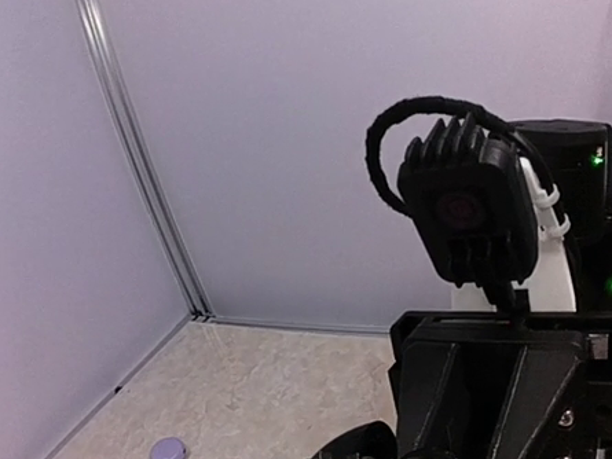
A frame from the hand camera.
[request] Distance of point column 244, row 85 relative to point column 136, row 101 (inches)? Just the number.
[reply] 9.4
[request] I need to know which of point column 545, row 298 and point column 244, row 85 is farther from the camera.
[reply] point column 244, row 85
[request] What's the distance to point column 179, row 378 from the camera position (inches)? Just the number.
[reply] 29.2
